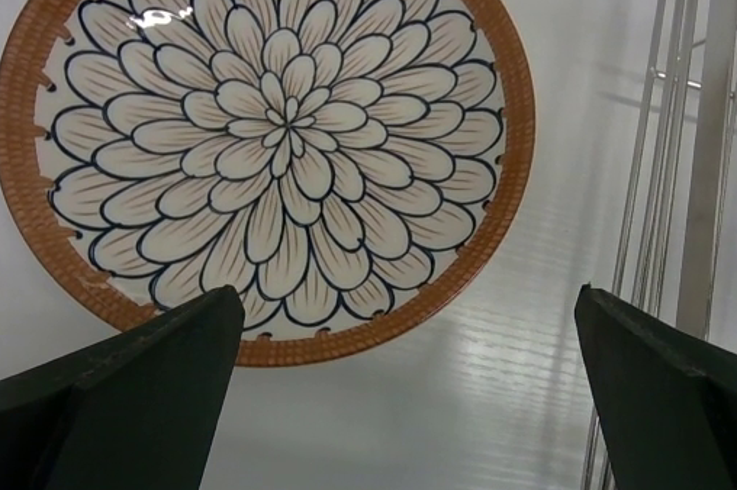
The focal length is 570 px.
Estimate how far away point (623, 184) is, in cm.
27.0
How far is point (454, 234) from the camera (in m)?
0.23
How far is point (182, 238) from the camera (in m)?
0.23
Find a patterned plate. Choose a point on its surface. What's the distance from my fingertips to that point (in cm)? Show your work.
Where the fingertips would meet: pixel (404, 301), depth ≈ 14.9 cm
Patterned plate: pixel (266, 84), depth ≈ 24.9 cm
Forward = object depth - fingertip depth = 24.9 - 14.9 = 10.0 cm
Right of the fingertips ≈ -6.5 cm
Down from the fingertips ≈ -8.3 cm
Total distance = sqrt(forward^2 + right^2 + down^2) = sqrt(10.0^2 + (-6.5)^2 + (-8.3)^2) = 14.5 cm
